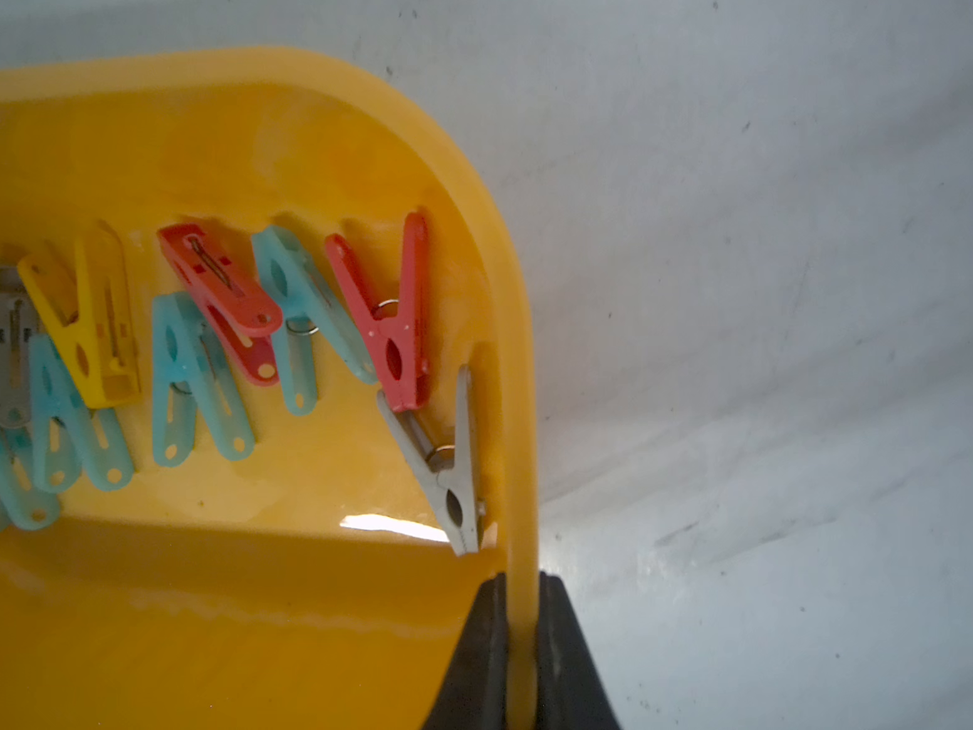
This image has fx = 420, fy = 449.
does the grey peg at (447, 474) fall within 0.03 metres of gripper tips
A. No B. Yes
A
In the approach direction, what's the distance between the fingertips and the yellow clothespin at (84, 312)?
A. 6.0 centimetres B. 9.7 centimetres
A
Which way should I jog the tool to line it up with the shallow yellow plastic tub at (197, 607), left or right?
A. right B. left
B
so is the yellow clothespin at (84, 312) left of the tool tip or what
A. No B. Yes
B
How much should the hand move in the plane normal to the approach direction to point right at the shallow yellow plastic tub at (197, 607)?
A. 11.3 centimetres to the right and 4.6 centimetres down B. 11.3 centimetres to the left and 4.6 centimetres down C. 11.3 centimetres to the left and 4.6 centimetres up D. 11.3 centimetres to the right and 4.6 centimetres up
B
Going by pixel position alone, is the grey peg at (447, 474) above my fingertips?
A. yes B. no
A
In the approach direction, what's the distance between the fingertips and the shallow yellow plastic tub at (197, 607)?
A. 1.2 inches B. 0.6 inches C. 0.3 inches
A
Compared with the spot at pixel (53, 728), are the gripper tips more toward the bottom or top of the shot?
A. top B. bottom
A
